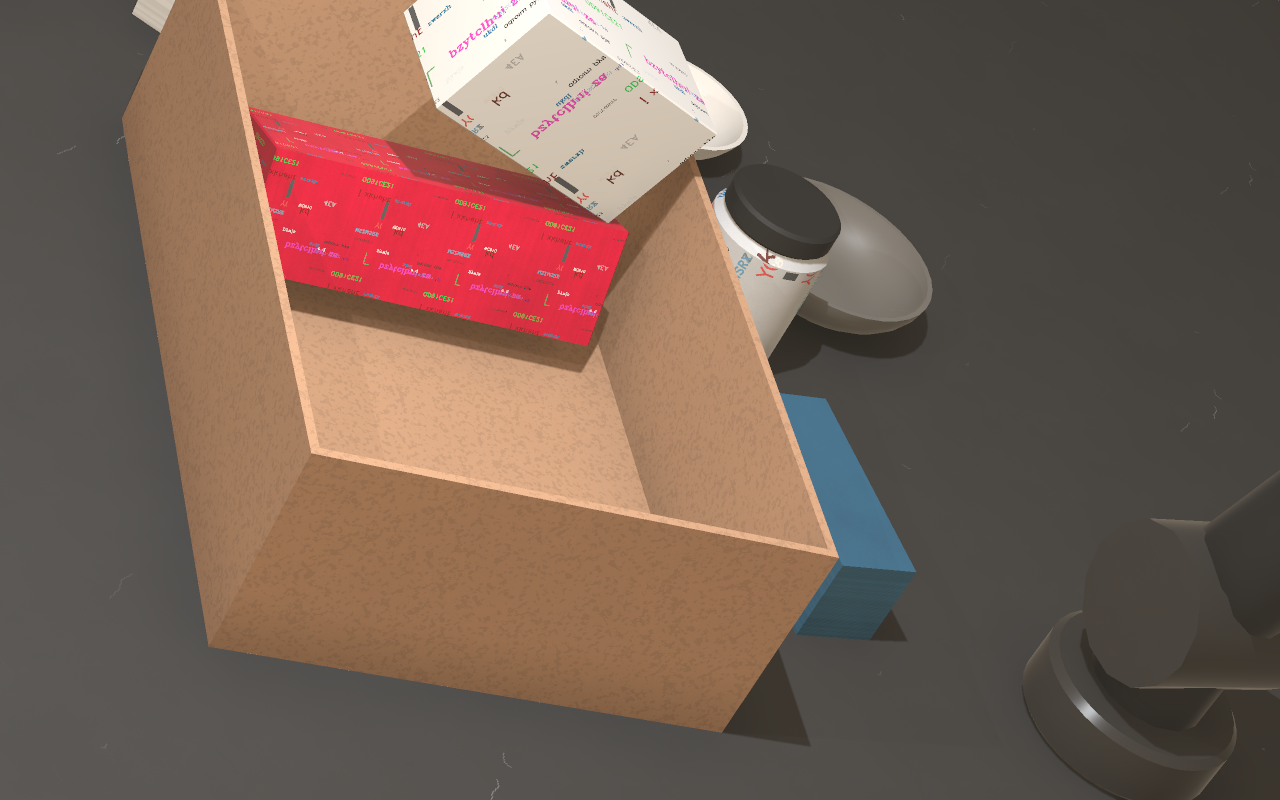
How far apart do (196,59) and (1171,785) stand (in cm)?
60.7

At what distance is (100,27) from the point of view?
177.5 centimetres

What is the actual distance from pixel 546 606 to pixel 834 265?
0.501 m

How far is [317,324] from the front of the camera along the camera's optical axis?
5.441ft

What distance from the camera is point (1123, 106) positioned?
226.4cm

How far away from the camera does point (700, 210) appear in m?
1.681

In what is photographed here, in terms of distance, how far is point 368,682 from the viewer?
1.481 metres

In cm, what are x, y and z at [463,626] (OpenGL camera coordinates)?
(-7.9, -10.1, -147.7)

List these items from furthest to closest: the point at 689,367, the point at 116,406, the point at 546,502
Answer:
the point at 689,367, the point at 116,406, the point at 546,502

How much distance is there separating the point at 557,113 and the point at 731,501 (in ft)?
0.693

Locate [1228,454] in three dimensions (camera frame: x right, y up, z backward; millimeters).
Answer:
(352, -33, -1974)

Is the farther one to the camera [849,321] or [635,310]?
[849,321]

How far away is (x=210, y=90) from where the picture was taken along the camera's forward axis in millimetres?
1599

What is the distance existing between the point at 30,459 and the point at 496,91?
294 mm

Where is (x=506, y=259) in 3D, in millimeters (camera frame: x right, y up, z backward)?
(-68, 71, -1674)

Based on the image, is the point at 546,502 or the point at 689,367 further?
the point at 689,367

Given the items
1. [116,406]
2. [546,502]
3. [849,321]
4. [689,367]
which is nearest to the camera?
[546,502]

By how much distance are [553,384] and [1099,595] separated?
300mm

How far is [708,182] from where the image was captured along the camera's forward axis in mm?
1940

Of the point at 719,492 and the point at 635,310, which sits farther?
the point at 635,310

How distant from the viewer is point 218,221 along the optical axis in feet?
5.087

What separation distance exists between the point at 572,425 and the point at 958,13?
678 mm

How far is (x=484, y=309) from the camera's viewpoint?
5.516 feet
